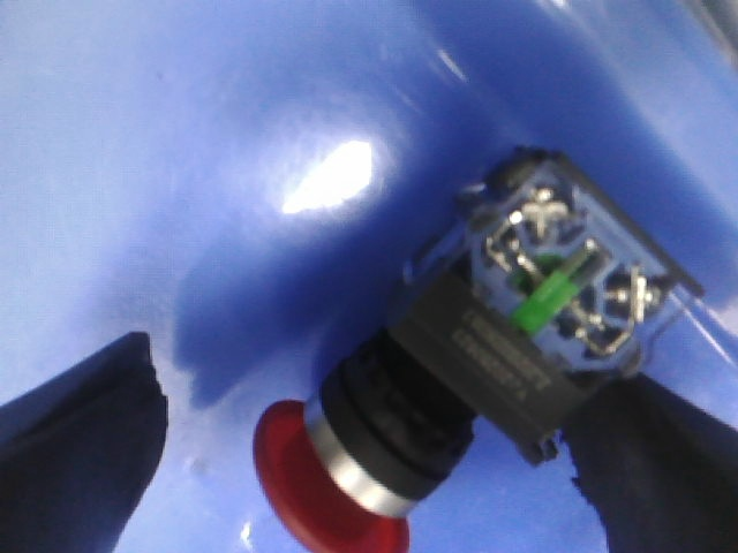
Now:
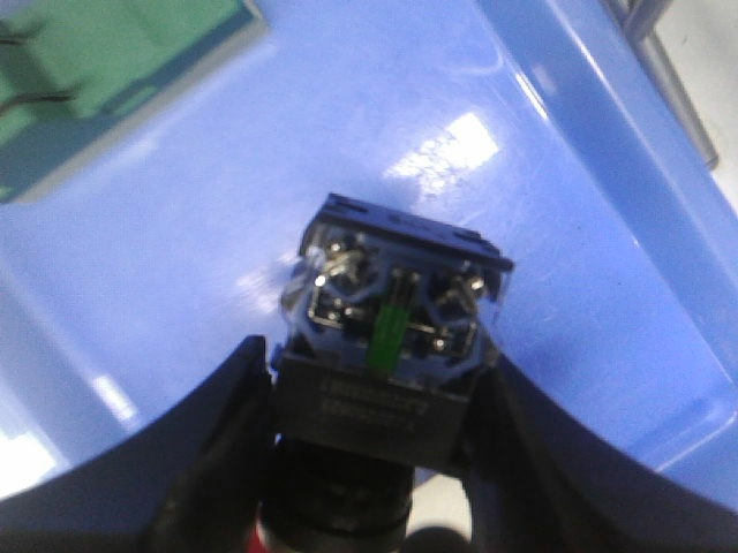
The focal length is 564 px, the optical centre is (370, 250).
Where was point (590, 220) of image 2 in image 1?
hidden
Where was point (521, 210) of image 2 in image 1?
hidden
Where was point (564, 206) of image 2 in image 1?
hidden
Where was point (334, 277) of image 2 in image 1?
moved
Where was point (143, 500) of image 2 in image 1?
on the gripper
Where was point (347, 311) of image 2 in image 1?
moved
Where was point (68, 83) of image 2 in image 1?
out of view
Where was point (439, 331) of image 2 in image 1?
moved
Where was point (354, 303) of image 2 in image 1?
moved
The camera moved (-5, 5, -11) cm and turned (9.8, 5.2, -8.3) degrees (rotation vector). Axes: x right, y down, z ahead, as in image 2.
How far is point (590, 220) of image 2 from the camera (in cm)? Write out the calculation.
Same point in image 1: hidden, so can't triangulate
Estimated depth ≈ 22.6 cm
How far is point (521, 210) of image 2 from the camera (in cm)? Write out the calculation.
Same point in image 1: hidden, so can't triangulate
Estimated depth ≈ 22.7 cm
